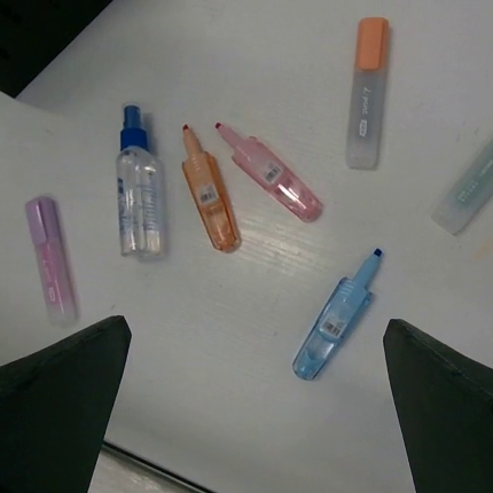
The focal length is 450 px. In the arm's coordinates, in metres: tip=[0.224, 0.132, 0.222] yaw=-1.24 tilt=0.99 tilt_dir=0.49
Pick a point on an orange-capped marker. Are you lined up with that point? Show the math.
Orange-capped marker: at (372, 49)
Where the gripper would land, going straight down: (326, 322)
Error right in the picture ≈ 0.038 m
Error up in the picture ≈ 0.207 m
Picture right, in the arm's axes = (cos(yaw), sin(yaw)) = (cos(-1.24), sin(-1.24)) = (0.325, -0.946)
Picture up, in the arm's axes = (-sin(yaw), cos(yaw)) = (0.946, 0.325)
Move = error right · picture right + error up · picture up = 0.038 · (0.325, -0.946) + 0.207 · (0.946, 0.325) = (0.208, 0.031) m
Goal = tip + move = (0.224, 0.132) + (0.208, 0.031) = (0.432, 0.163) m
Length of the move = √(0.208² + 0.031²) = 0.210 m
Lined up (within 0.02 m)? 0.210 ≥ 0.02, so no
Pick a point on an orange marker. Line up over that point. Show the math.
Orange marker: at (201, 171)
Where the gripper would land, going straight down: (326, 322)
Error right in the picture ≈ -0.101 m
Error up in the picture ≈ 0.122 m
Picture right, in the arm's axes = (cos(yaw), sin(yaw)) = (cos(-1.24), sin(-1.24)) = (0.325, -0.946)
Picture up, in the arm's axes = (-sin(yaw), cos(yaw)) = (0.946, 0.325)
Move = error right · picture right + error up · picture up = -0.101 · (0.325, -0.946) + 0.122 · (0.946, 0.325) = (0.083, 0.135) m
Goal = tip + move = (0.224, 0.132) + (0.083, 0.135) = (0.307, 0.267) m
Length of the move = √(0.083² + 0.135²) = 0.158 m
Lined up before the move (within 0.02 m)? 0.158 ≥ 0.02, so no
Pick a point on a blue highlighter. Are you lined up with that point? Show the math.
Blue highlighter: at (349, 302)
Where the gripper would land, going straight down: (326, 322)
Error right in the picture ≈ 0.018 m
Error up in the picture ≈ 0.015 m
Picture right, in the arm's axes = (cos(yaw), sin(yaw)) = (cos(-1.24), sin(-1.24)) = (0.325, -0.946)
Picture up, in the arm's axes = (-sin(yaw), cos(yaw)) = (0.946, 0.325)
Move = error right · picture right + error up · picture up = 0.018 · (0.325, -0.946) + 0.015 · (0.946, 0.325) = (0.020, -0.012) m
Goal = tip + move = (0.224, 0.132) + (0.020, -0.012) = (0.244, 0.120) m
Length of the move = √(0.020² + (-0.012)²) = 0.023 m
Lined up (within 0.02 m)? 0.023 ≥ 0.02, so no
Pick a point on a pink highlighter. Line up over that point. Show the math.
Pink highlighter: at (255, 158)
Where the gripper would land, going straight down: (326, 322)
Error right in the picture ≈ -0.055 m
Error up in the picture ≈ 0.130 m
Picture right, in the arm's axes = (cos(yaw), sin(yaw)) = (cos(-1.24), sin(-1.24)) = (0.325, -0.946)
Picture up, in the arm's axes = (-sin(yaw), cos(yaw)) = (0.946, 0.325)
Move = error right · picture right + error up · picture up = -0.055 · (0.325, -0.946) + 0.130 · (0.946, 0.325) = (0.105, 0.094) m
Goal = tip + move = (0.224, 0.132) + (0.105, 0.094) = (0.329, 0.226) m
Length of the move = √(0.105² + 0.094²) = 0.141 m
Lined up before the move (within 0.02 m)? 0.141 ≥ 0.02, so no
